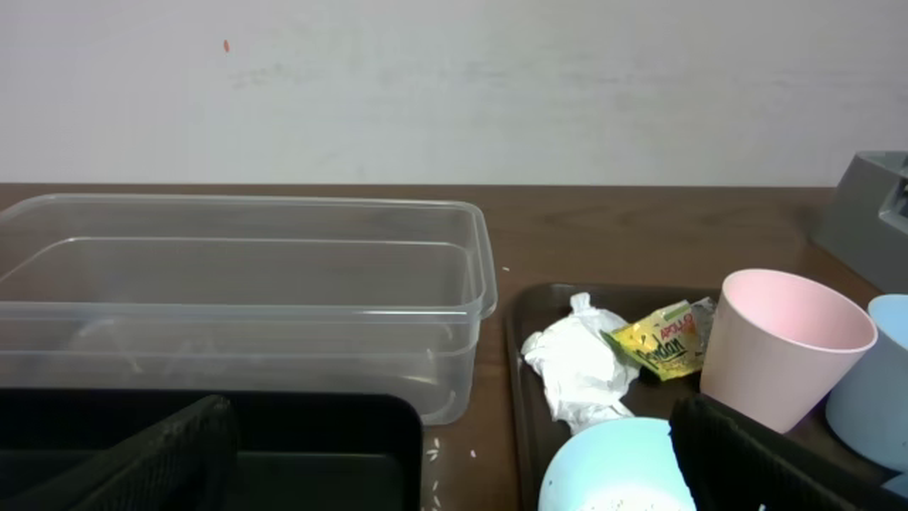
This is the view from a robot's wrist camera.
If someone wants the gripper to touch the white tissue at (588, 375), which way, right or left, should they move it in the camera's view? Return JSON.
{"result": "right"}
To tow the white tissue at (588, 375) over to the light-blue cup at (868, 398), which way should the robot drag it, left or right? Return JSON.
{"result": "right"}
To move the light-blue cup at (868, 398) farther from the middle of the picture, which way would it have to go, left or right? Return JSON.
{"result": "right"}
